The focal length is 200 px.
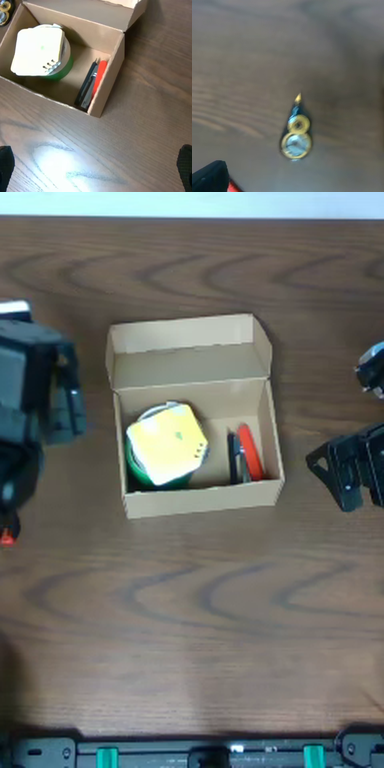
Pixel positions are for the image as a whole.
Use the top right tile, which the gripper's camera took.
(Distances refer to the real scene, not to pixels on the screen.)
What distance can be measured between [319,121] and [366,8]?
0.227m

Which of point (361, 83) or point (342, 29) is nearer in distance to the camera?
point (361, 83)

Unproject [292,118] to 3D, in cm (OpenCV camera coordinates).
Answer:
(0.7, 3.2, 29.5)

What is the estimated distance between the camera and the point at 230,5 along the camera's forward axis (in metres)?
0.408

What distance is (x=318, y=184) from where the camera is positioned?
10.65 inches

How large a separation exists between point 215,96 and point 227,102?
0.072 feet

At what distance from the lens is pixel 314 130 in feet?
0.974

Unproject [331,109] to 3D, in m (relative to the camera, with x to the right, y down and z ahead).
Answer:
(0.067, 0.021, 0.304)

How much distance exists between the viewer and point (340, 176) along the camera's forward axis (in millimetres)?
269

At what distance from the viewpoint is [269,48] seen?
359mm

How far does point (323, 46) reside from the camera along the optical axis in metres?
0.344

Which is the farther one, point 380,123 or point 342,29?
point 342,29

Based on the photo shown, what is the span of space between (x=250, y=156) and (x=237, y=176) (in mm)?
33

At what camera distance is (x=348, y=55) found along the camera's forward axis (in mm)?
331

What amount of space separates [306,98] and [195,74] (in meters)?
0.196

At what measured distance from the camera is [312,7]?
1.236 feet

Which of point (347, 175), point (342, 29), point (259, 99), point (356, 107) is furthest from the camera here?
point (342, 29)
